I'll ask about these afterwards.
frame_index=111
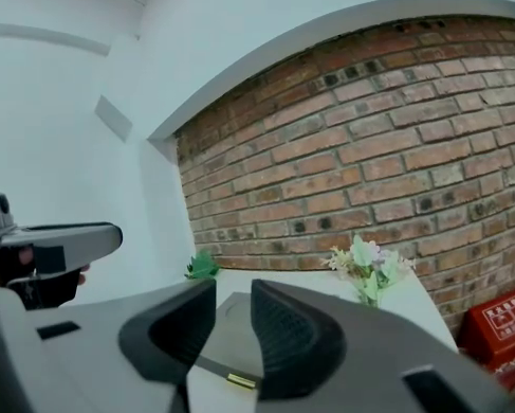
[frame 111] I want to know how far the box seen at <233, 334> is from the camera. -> 22.8 centimeters
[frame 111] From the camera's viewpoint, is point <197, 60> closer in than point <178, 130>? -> Yep
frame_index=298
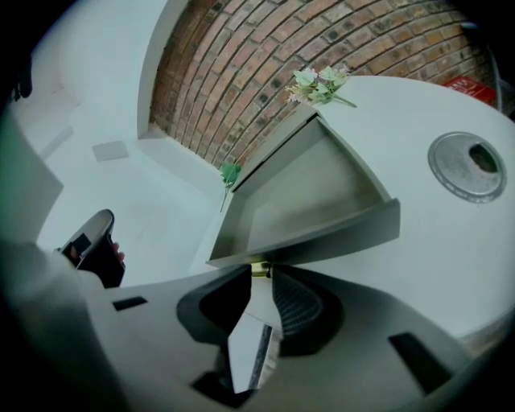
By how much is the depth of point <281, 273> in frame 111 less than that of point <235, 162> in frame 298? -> 16.6 centimeters
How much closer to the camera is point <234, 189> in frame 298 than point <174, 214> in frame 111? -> 39.6 centimeters
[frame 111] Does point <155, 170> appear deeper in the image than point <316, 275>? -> Yep
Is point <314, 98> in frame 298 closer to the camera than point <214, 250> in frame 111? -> Yep
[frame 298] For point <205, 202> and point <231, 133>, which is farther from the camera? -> Point <205, 202>
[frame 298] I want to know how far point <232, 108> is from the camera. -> 45.5 centimeters
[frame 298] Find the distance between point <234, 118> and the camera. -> 48.9 centimeters
